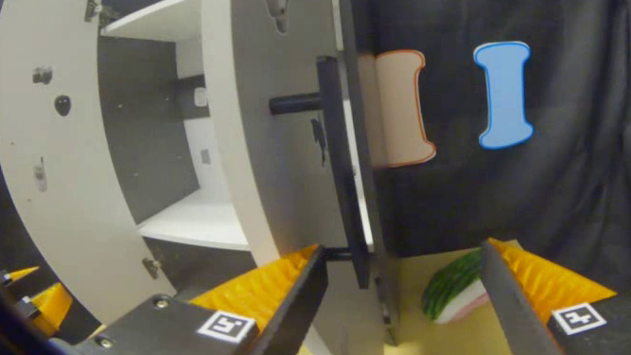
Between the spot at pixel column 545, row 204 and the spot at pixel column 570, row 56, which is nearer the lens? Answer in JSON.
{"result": "spot at pixel column 570, row 56"}
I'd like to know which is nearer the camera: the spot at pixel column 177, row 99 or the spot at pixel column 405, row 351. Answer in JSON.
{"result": "spot at pixel column 405, row 351"}
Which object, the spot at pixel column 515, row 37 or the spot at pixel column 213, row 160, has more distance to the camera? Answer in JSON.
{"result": "spot at pixel column 213, row 160"}
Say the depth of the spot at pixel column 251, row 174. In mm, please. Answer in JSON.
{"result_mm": 118}
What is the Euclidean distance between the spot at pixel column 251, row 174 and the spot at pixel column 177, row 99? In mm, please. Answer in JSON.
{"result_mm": 713}
